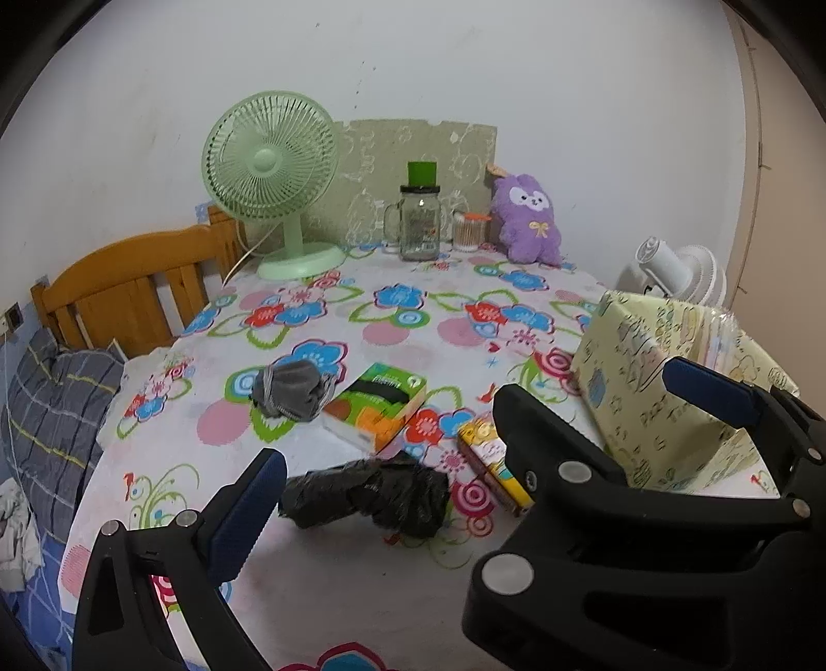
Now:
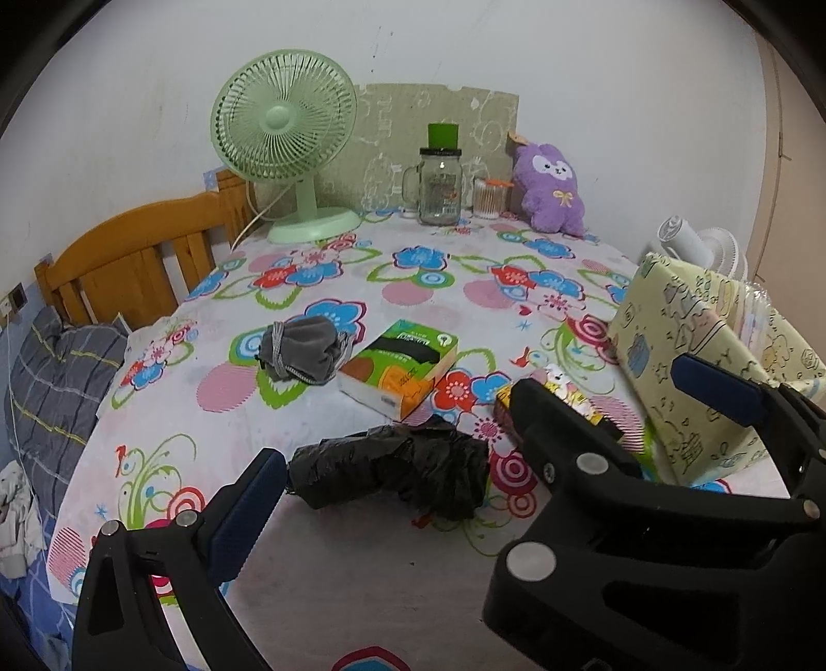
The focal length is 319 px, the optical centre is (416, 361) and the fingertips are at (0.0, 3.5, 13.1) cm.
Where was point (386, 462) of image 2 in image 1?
[359, 491]
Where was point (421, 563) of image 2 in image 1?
[391, 575]
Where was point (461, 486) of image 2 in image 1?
[422, 511]
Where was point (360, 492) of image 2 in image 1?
[339, 514]
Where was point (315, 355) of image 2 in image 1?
[301, 397]
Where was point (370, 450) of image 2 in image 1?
[346, 482]
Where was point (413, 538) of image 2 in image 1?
[385, 553]
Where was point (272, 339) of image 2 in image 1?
[263, 382]
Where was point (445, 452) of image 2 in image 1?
[409, 483]
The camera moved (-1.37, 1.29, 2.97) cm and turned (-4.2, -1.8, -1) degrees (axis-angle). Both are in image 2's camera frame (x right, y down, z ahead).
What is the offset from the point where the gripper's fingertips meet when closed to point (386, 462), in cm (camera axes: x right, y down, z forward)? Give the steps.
Match in image 1: (359, 491)
Lens distortion: too large to triangulate
Estimated depth ≈ 13.6 cm
Right of the camera ≈ -1.3 cm
Down from the camera ≈ 4.5 cm
Offset = (right, down, depth) − fingertips = (-1.3, 4.5, 13.6) − (0.0, 3.5, 13.1) = (-1.3, 1.0, 0.5) cm
If I closed now, would that point be between the fingertips? maybe
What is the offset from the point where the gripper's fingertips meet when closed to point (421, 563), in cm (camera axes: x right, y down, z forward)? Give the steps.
Match in image 1: (391, 575)
Lens distortion: too large to triangulate
Estimated depth ≈ 13.1 cm
Right of the camera ≈ 0.2 cm
Down from the camera ≈ 9.8 cm
Offset = (right, down, depth) − fingertips = (0.2, 9.8, 13.1) − (0.0, 3.5, 13.1) = (0.2, 6.3, 0.0) cm
If I closed now, would that point be between the fingertips? no
